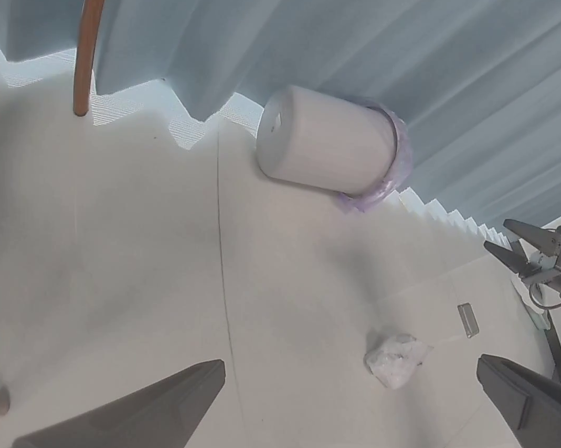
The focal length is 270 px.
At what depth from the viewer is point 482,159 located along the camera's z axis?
73.4cm

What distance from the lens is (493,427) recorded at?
0.542 meters

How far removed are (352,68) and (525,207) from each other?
1.232 meters

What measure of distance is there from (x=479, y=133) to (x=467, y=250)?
60.7 centimetres

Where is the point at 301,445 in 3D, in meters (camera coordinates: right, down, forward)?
(0.015, 0.340, 0.348)

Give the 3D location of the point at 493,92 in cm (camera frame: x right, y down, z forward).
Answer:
(53.9, -36.0, 52.8)

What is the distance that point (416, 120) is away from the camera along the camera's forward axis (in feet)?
1.969

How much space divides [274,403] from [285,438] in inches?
2.27

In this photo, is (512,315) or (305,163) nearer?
(305,163)

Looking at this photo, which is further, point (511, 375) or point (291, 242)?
point (291, 242)

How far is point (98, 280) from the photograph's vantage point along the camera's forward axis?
35.1 centimetres

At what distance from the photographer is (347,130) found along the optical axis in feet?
1.653

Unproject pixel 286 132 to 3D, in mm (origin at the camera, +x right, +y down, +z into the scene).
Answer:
(8, -170, 495)

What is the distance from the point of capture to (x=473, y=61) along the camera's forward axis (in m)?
0.446

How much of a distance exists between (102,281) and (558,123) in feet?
3.990

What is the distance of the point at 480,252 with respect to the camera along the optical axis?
111.0 centimetres

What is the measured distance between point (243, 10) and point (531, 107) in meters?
0.779

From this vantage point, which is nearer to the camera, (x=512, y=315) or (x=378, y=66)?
(x=378, y=66)

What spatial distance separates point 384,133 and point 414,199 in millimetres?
529

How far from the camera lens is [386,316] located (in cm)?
57.2

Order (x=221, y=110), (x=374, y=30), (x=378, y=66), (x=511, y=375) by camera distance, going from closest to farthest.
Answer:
(x=511, y=375) → (x=374, y=30) → (x=378, y=66) → (x=221, y=110)

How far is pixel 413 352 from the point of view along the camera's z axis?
43.4 cm

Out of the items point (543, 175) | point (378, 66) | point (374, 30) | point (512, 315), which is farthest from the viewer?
point (512, 315)
